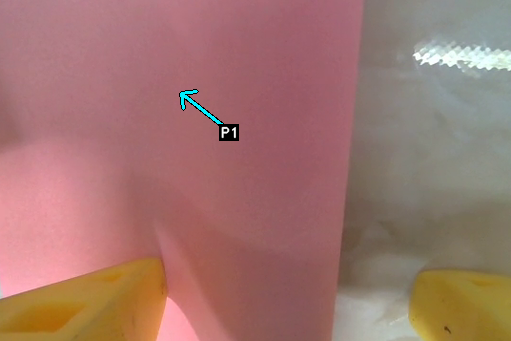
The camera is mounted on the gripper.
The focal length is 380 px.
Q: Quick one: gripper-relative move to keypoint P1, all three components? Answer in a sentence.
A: Move 2.3 centimetres left, 4.7 centimetres up and 0.2 centimetres forward.
